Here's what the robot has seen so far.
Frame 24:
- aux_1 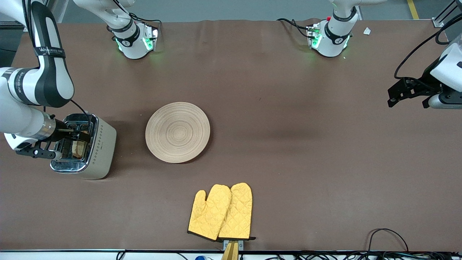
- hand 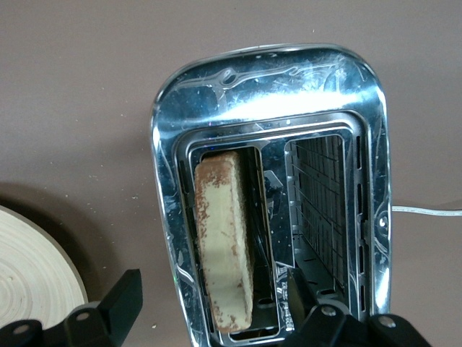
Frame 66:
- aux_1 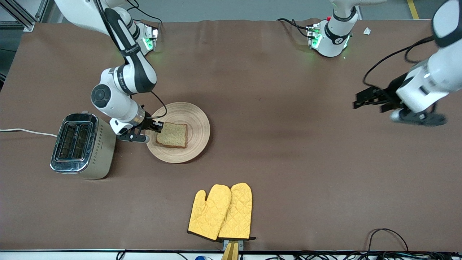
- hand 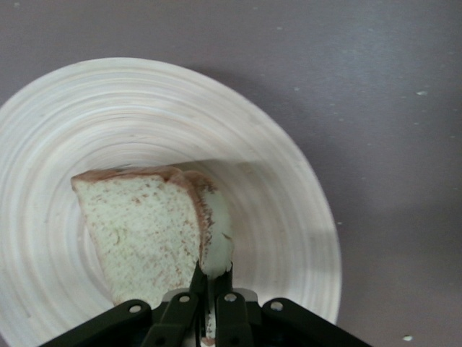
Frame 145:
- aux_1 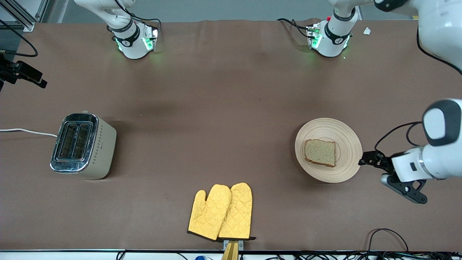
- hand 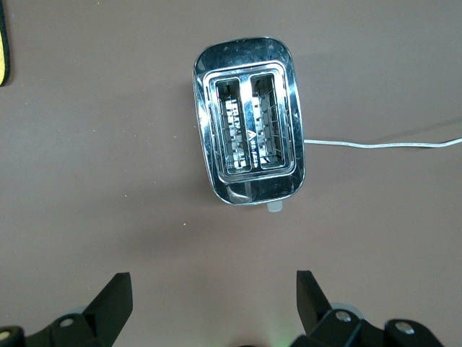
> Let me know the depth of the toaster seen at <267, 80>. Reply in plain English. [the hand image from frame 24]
That's 157 millimetres.
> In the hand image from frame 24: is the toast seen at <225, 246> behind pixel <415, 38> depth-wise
No
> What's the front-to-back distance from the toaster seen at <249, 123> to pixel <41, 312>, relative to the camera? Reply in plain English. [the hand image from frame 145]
It's 248 millimetres deeper.
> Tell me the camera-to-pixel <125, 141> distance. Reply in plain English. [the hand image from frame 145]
The depth is 606 millimetres.
